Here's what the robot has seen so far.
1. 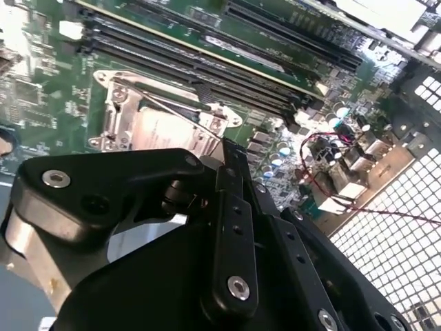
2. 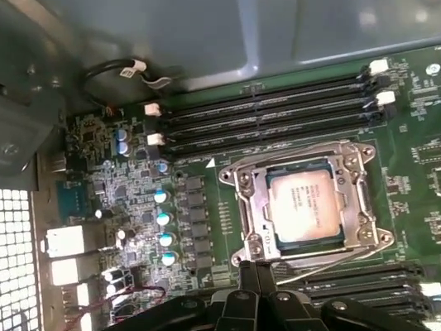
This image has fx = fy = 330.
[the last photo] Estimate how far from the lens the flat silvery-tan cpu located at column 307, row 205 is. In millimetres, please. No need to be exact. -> about 202 mm
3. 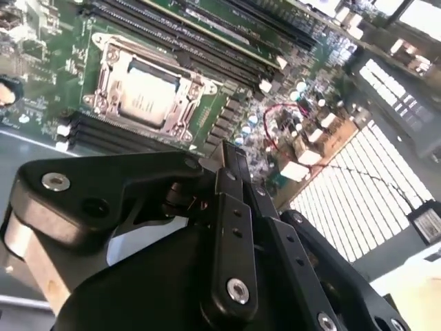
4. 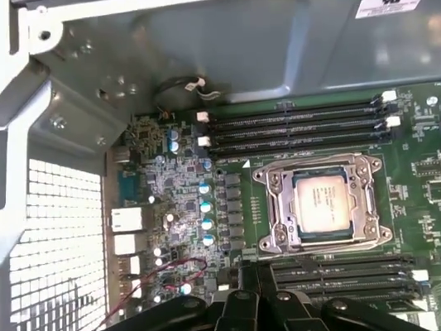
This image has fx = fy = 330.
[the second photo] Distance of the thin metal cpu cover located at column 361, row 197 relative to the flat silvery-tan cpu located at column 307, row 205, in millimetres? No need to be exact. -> about 34 mm
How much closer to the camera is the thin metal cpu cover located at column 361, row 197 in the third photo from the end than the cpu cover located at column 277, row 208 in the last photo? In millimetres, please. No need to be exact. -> 56 mm
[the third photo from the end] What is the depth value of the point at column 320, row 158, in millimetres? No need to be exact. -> about 207 mm
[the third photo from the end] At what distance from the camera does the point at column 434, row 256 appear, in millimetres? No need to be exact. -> about 195 mm
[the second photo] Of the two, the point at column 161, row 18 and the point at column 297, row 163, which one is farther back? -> the point at column 297, row 163
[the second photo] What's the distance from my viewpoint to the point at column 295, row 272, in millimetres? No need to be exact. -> about 203 mm
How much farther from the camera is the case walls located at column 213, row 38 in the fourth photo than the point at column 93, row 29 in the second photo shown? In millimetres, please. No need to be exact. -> 33 mm
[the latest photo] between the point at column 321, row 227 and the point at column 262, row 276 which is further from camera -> the point at column 321, row 227
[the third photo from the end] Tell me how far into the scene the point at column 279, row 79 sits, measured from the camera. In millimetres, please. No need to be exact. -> about 222 mm
